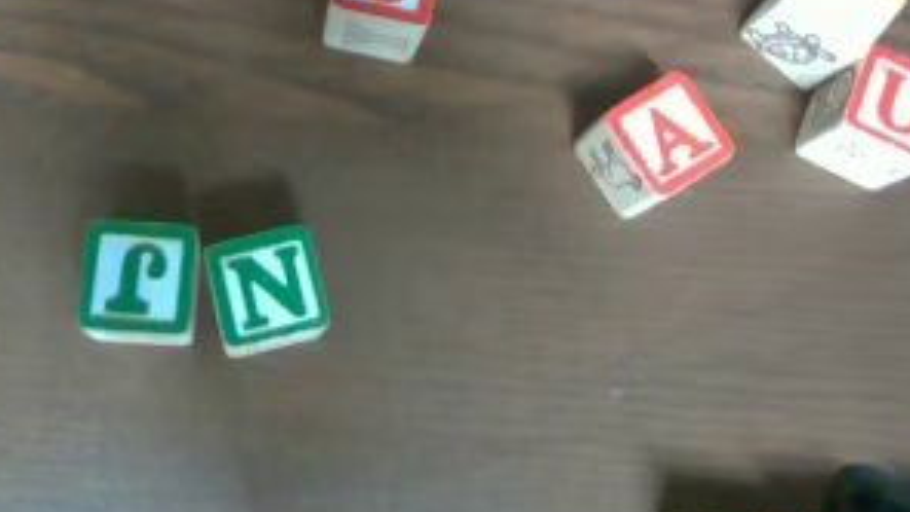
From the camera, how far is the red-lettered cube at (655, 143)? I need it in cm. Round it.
29 cm
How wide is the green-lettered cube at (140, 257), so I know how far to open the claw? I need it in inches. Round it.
1 in
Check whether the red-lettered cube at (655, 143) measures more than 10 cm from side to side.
No
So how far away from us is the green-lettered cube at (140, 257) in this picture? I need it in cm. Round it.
27 cm
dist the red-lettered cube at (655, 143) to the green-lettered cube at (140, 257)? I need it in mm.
151 mm
